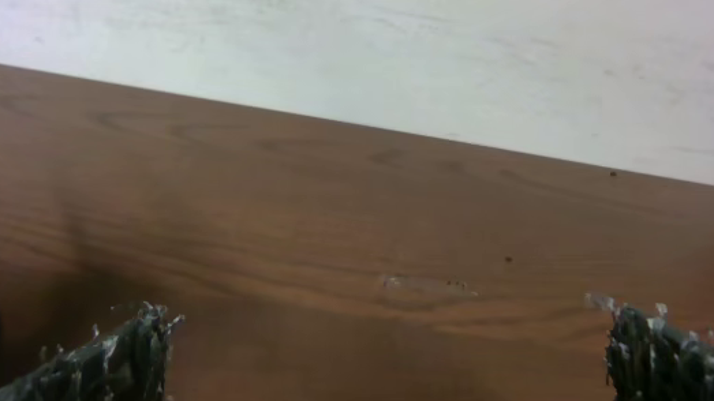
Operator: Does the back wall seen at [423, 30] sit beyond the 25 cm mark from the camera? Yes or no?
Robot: yes
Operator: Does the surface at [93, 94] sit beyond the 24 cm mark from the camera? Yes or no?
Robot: yes
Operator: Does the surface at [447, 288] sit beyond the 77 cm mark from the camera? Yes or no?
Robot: no
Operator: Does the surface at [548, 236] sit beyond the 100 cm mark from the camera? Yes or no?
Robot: no
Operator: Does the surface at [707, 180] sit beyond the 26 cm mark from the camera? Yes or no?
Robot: yes
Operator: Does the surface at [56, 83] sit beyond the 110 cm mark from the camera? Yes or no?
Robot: no
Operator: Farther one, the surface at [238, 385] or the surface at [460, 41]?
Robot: surface at [460, 41]
